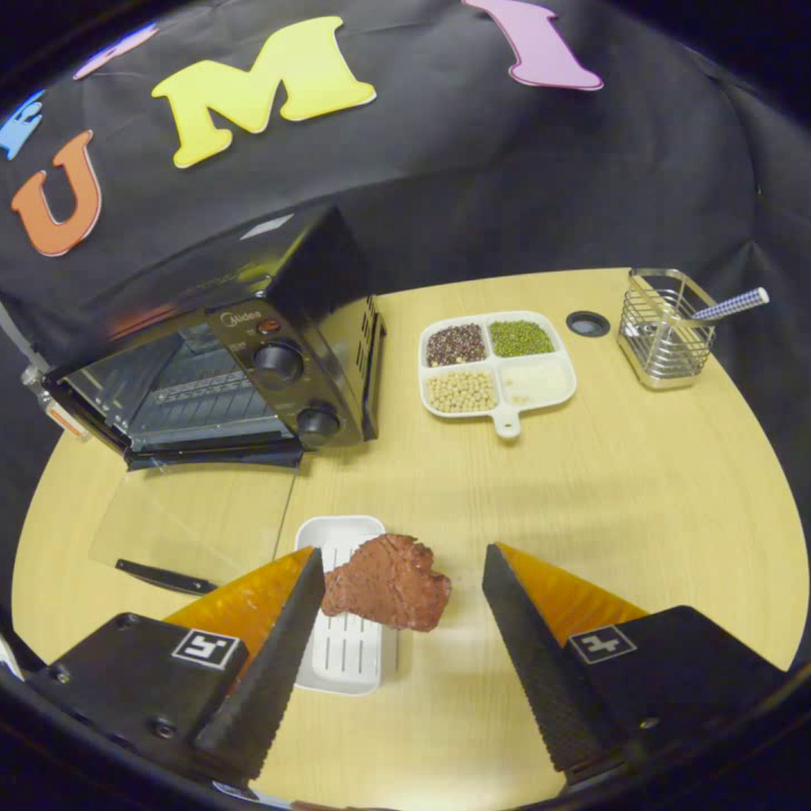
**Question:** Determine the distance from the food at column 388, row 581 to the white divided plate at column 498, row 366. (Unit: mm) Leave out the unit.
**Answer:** 262

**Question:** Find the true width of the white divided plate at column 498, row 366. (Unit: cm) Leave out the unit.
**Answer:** 16.3

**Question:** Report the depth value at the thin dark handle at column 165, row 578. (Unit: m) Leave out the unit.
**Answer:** 0.241

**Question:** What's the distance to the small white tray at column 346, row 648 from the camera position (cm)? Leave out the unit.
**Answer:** 20.2

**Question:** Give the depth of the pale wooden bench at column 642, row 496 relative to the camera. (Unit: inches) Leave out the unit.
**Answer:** 10.0

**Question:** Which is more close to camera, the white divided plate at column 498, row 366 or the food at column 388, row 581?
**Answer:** food

